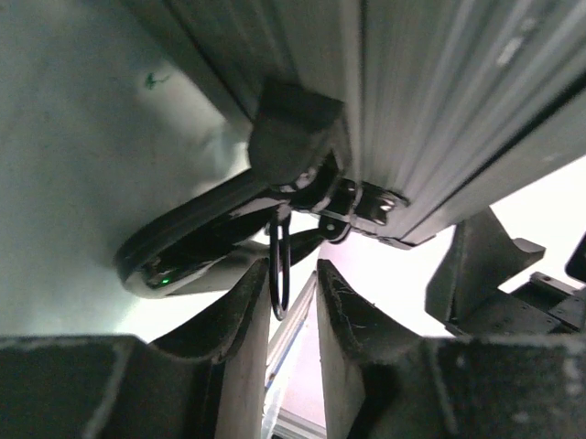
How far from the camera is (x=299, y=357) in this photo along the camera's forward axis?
0.635 m

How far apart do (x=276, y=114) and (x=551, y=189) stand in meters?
0.481

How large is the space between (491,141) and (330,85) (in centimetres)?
3.3

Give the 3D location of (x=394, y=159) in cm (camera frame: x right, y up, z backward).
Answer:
(2.6, 1.5, -9.9)

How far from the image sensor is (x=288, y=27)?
0.059 meters

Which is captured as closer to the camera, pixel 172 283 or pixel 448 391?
pixel 448 391

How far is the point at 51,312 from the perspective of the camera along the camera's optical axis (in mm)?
84

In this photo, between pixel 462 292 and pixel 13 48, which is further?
pixel 462 292

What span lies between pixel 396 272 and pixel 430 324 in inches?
3.58

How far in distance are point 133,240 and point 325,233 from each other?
120 millimetres

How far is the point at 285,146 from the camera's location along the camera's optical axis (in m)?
0.072

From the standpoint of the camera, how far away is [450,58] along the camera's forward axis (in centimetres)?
5.6

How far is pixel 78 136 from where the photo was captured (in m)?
0.075

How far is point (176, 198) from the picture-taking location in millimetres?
118

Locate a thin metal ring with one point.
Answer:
(278, 265)

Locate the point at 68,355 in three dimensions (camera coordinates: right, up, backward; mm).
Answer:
(-19, -11, -33)

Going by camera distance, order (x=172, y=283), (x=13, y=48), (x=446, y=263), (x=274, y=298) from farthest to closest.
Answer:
1. (x=446, y=263)
2. (x=274, y=298)
3. (x=172, y=283)
4. (x=13, y=48)

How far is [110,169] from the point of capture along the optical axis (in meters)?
0.087
